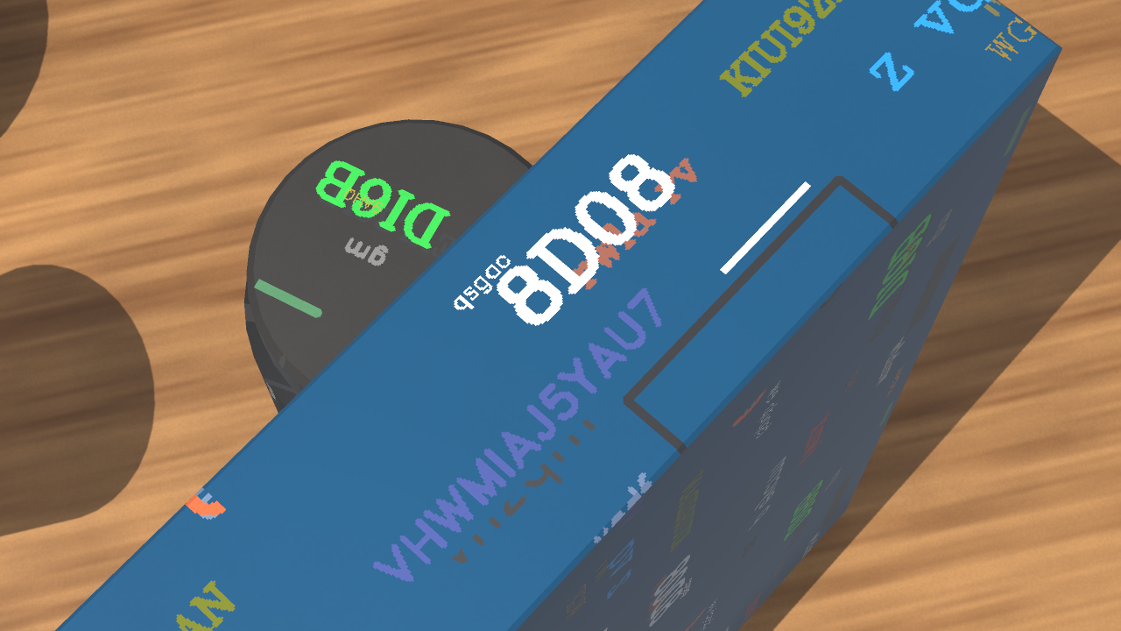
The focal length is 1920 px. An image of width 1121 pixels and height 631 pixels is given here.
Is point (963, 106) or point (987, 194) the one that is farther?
point (987, 194)

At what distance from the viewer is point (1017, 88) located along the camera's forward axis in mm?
308

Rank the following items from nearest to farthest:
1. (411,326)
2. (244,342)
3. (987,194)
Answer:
(411,326) < (987,194) < (244,342)

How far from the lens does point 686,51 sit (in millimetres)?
311

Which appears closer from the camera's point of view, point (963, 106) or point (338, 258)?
point (963, 106)

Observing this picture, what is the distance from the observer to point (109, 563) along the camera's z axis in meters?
0.557

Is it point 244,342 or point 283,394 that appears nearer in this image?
point 283,394

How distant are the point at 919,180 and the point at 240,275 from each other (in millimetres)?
327

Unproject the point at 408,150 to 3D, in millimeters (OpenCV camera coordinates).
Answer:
(-37, -40, 471)

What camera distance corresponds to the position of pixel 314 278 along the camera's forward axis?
458mm

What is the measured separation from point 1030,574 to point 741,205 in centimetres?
29.0

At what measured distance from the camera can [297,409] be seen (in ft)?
0.947

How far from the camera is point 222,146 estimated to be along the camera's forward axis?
607mm

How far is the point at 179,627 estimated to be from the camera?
27.6cm

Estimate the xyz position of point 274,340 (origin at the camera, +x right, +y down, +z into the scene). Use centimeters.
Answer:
(-6.7, 0.6, 45.2)

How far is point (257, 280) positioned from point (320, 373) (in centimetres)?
17.1

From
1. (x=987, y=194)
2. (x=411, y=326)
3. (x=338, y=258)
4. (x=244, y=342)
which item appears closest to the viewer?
(x=411, y=326)

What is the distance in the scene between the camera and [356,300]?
456mm

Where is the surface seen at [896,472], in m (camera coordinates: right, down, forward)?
(0.099, 0.046, 0.566)

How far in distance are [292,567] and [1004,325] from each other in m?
0.351

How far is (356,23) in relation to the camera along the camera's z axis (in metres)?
0.624

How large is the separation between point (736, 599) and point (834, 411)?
0.110 metres

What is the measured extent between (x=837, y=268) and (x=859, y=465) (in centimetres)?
21.7
